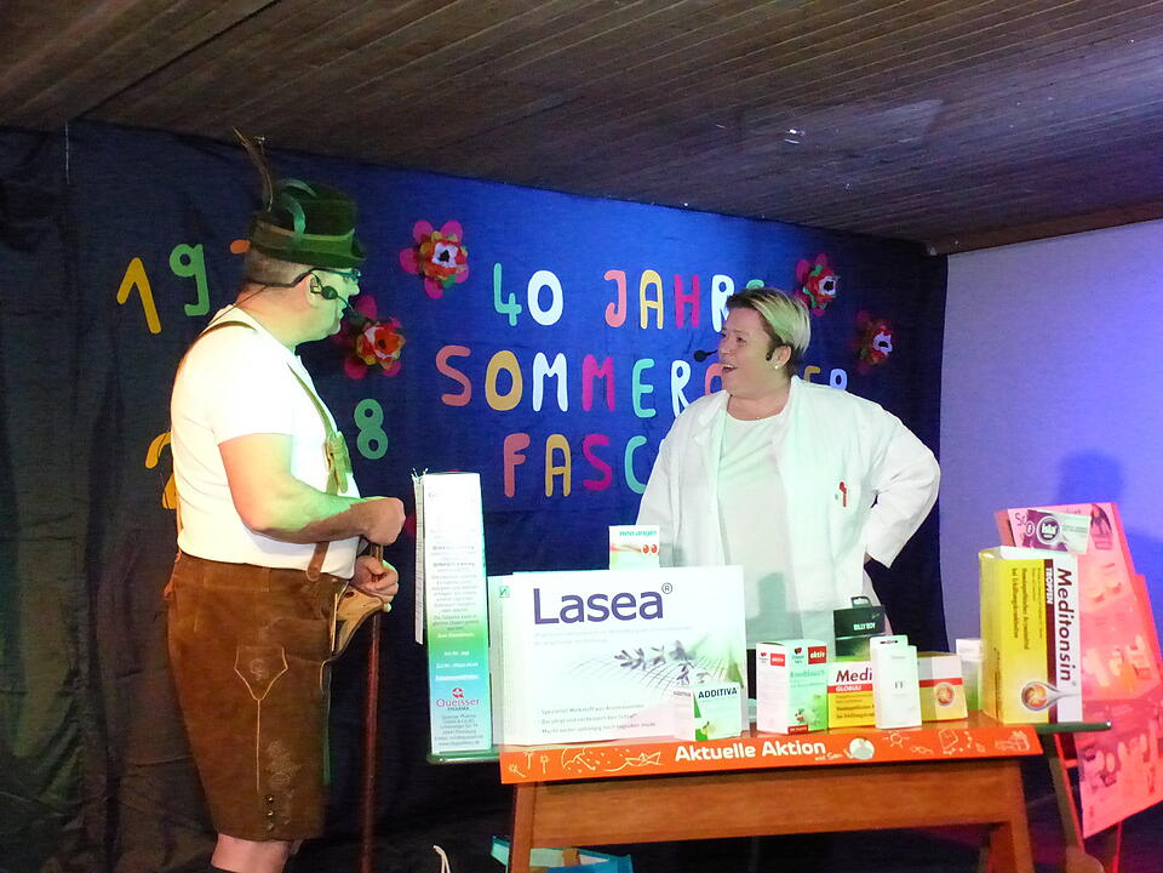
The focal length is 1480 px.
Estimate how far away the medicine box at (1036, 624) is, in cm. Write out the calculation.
Edges: (1028, 548), (1032, 724)
Actual size ≈ 34.5 cm
Size in pixels = √((1032 - 1028)² + (724 - 548)²) = 176 px
Depth = focal length × actual size / size in pixels = 1480 × 34.5 / 176 = 290.1 cm
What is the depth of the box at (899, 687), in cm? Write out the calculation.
Edges: (892, 635), (899, 729)
Actual size ≈ 17.9 cm
Size in pixels = √((899 - 892)² + (729 - 635)²) = 94 px
Depth = focal length × actual size / size in pixels = 1480 × 17.9 / 94 = 281.8 cm
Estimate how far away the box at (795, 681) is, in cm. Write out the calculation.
Edges: (792, 640), (792, 734)
Actual size ≈ 18.0 cm
Size in pixels = 734 - 640 = 94 px
Depth = focal length × actual size / size in pixels = 1480 × 18.0 / 94 = 283.4 cm
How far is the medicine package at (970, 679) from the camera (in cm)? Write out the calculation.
Edges: (968, 638), (970, 711)
Actual size ≈ 14.5 cm
Size in pixels = √((970 - 968)² + (711 - 638)²) = 73 px
Depth = focal length × actual size / size in pixels = 1480 × 14.5 / 73 = 294.0 cm
